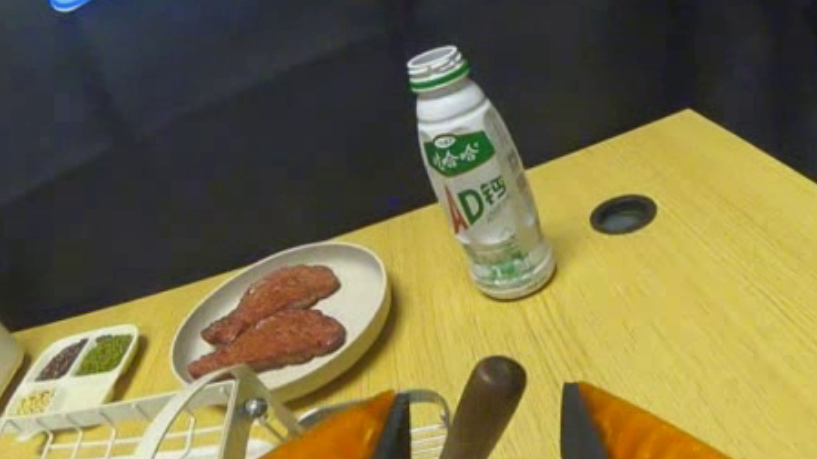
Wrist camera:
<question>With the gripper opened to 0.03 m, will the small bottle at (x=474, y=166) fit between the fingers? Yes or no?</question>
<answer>No.</answer>
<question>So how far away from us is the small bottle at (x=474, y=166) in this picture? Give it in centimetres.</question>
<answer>It's roughly 34.8 cm from the lens.</answer>
